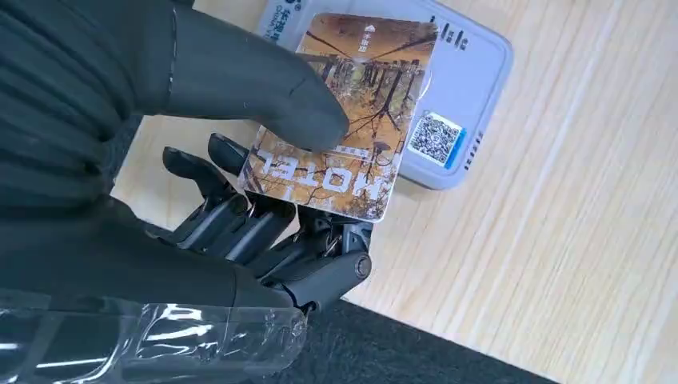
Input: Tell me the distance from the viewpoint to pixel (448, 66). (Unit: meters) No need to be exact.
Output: 0.18 m
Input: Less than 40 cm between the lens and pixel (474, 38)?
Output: yes
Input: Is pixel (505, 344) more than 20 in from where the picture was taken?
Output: no
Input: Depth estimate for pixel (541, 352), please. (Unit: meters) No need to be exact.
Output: 0.22 m
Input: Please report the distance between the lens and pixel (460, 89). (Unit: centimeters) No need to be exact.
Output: 18 cm
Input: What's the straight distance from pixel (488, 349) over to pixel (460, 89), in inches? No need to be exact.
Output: 6 in
